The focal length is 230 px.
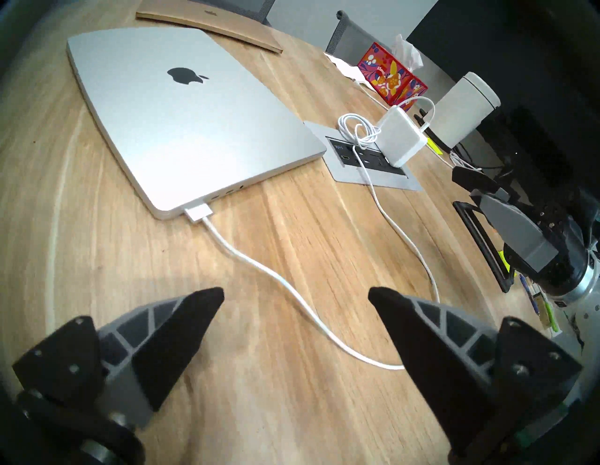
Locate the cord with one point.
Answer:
(271, 272)

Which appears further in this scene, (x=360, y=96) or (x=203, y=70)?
(x=360, y=96)

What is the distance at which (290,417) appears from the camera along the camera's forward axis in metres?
0.13

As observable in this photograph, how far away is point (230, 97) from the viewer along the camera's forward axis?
0.842 ft

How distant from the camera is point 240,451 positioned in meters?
0.10

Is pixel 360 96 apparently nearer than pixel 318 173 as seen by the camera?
No

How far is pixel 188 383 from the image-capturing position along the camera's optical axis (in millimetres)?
117

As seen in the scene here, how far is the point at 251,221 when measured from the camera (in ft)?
0.67

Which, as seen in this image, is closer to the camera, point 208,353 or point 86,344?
point 86,344

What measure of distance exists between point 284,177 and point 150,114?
0.477ft

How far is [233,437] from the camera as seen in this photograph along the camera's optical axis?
0.11 metres

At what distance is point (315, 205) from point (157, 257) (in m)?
0.17

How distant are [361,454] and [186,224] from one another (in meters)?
0.20

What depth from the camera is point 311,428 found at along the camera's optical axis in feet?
0.42

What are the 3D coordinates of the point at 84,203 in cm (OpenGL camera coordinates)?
(-15.2, 2.1, -13.7)

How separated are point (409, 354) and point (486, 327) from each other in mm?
28

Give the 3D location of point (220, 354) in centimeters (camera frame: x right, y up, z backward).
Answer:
(-4.8, -7.4, -13.2)

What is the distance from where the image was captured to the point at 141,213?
0.16 m
